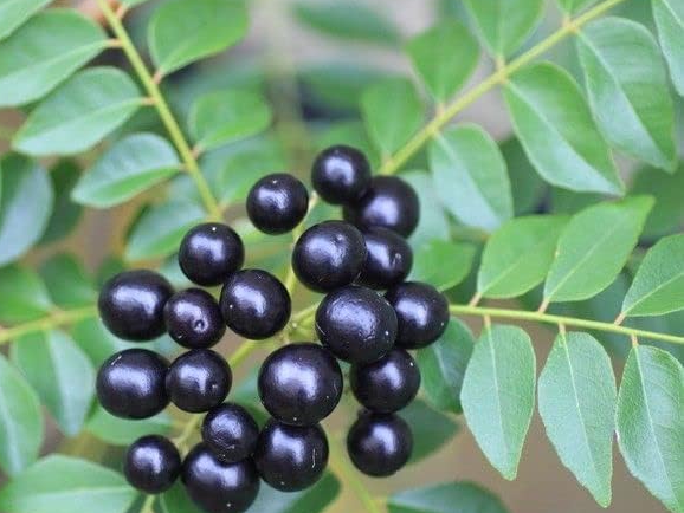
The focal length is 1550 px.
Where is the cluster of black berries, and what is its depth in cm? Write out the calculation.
Pixel: (264, 316)
Opposite edges: (133, 482), (417, 206)
Apparent size = sqrt((417 - 133)^2 + (482 - 206)^2) = 396 px
True size: about 5.8 cm
Distance from the camera = focal length * true size / apparent size = 1550 * 5.8 / 396 = 22.7 cm
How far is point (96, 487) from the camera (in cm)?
25.2
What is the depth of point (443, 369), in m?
0.240
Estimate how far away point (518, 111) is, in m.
0.250
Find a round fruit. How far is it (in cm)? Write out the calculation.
Pixel: (301, 383)
Opposite edges: (263, 404), (337, 363)
Apparent size = sqrt((337 - 263)^2 + (404 - 363)^2) = 85 px
True size: about 1.2 cm
Distance from the camera = focal length * true size / apparent size = 1550 * 1.2 / 85 = 21.9 cm
